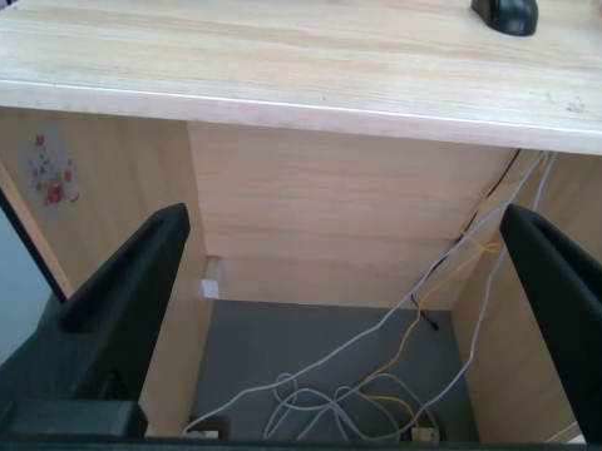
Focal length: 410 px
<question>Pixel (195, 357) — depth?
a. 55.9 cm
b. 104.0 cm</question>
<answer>b.</answer>
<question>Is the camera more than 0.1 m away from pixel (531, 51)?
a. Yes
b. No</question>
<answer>a.</answer>
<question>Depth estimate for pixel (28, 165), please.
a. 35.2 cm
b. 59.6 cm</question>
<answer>a.</answer>
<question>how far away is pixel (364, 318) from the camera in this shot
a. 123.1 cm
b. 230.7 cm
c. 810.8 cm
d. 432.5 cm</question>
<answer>a.</answer>
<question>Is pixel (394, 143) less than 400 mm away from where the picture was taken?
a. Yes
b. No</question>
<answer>b.</answer>
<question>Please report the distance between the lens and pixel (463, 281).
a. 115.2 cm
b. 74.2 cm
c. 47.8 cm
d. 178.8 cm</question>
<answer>a.</answer>
